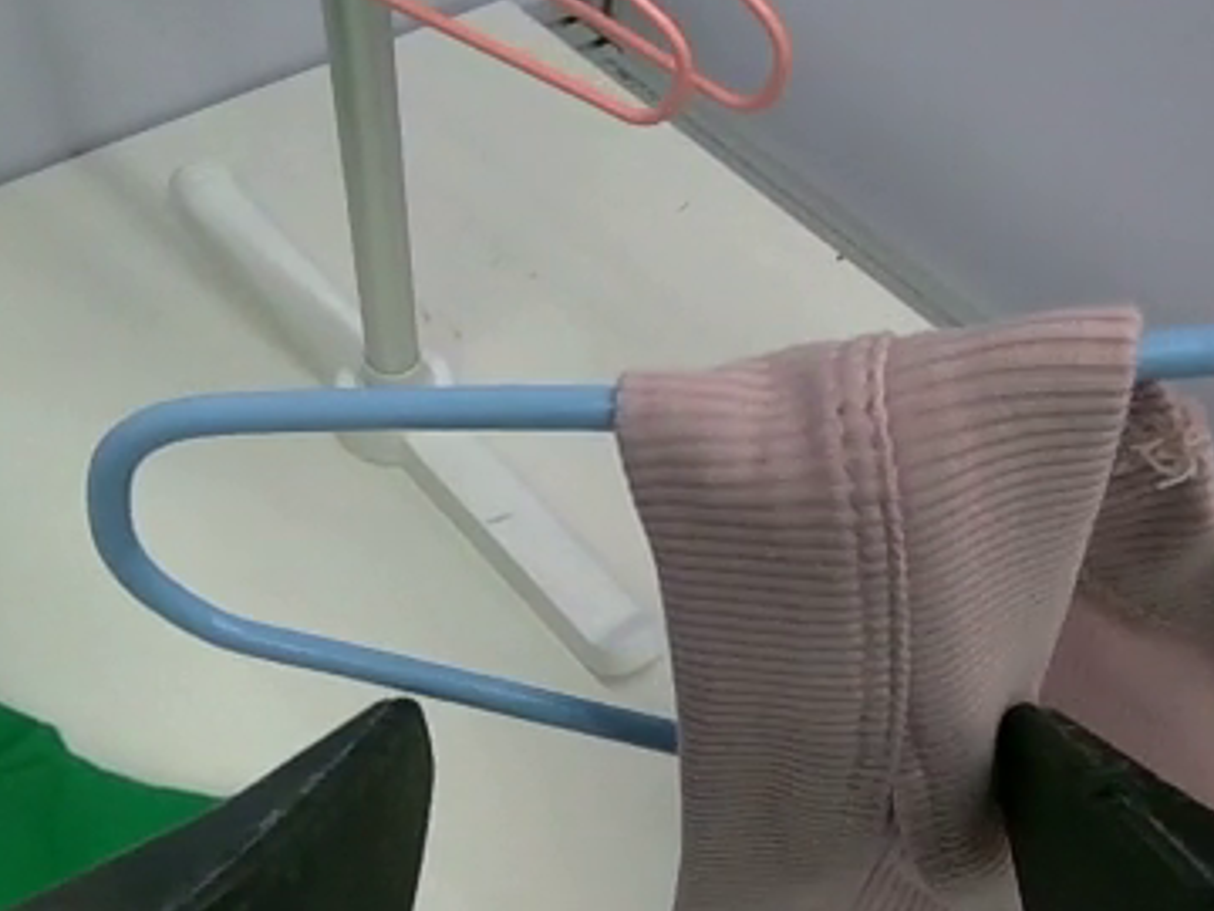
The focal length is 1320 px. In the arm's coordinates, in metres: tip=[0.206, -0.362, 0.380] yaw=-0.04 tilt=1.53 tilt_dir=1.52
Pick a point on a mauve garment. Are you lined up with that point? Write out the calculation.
Mauve garment: pixel (952, 501)
Going straight down, the gripper lands at: (726, 749)
Gap right in the picture ≈ 0.012 m
Gap up in the picture ≈ 0.000 m
Picture right, in the arm's axes = (cos(yaw), sin(yaw)) = (cos(-0.04), sin(-0.04)) = (0.999, -0.040)
Picture up, in the arm's axes = (-sin(yaw), cos(yaw)) = (0.040, 0.999)
Move = gap right * picture right + gap up * picture up = 0.012 * (0.999, -0.040) + 0.000 * (0.040, 0.999) = (0.012, 0.000) m
Goal = tip + move = (0.206, -0.362) + (0.012, 0.000) = (0.218, -0.362) m
Length of the move = sqrt(0.012^2 + 0.000^2) = 0.012 m
Lined up (within 0.02 m)? 0.012 < 0.02, so yes
